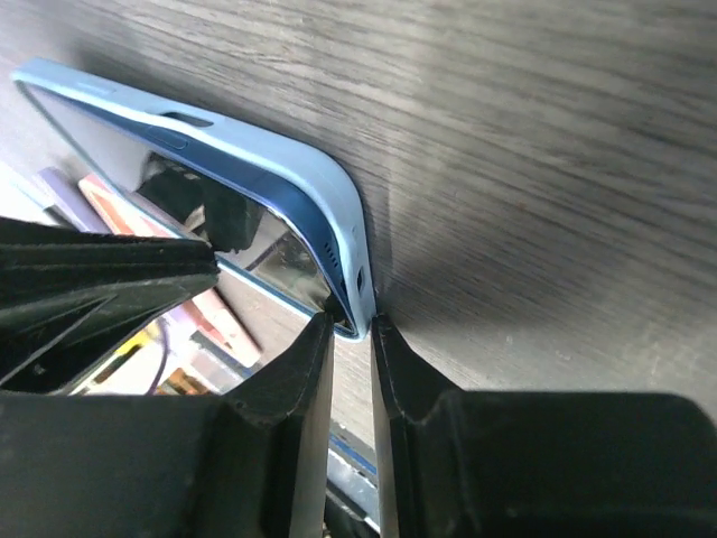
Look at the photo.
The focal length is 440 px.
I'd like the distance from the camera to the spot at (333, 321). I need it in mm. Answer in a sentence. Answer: I'd say 136 millimetres.
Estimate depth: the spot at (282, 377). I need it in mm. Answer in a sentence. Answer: I'd say 88 millimetres.
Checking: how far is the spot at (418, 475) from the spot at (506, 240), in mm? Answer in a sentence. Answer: I'd say 42 millimetres.
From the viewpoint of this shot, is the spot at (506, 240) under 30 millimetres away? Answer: No.
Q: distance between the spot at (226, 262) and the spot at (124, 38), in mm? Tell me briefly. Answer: ~84 millimetres
